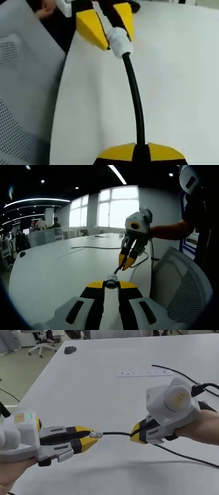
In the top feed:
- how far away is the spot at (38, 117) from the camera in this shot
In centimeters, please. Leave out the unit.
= 22.7
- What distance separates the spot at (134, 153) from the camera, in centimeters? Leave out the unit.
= 9.3
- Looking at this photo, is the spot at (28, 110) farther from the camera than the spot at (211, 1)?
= no
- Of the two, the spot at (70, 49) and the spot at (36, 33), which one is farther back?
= spot at (70, 49)
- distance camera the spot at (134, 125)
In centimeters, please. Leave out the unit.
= 21.8
